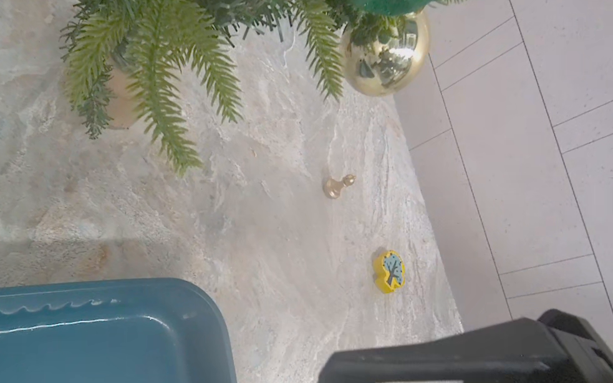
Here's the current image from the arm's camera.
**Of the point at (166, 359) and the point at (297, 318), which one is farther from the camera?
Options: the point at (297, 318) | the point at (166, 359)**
the point at (297, 318)

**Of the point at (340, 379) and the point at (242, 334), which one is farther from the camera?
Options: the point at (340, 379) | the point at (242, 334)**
the point at (242, 334)

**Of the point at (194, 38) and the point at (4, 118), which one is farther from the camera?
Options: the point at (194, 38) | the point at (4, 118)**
the point at (4, 118)

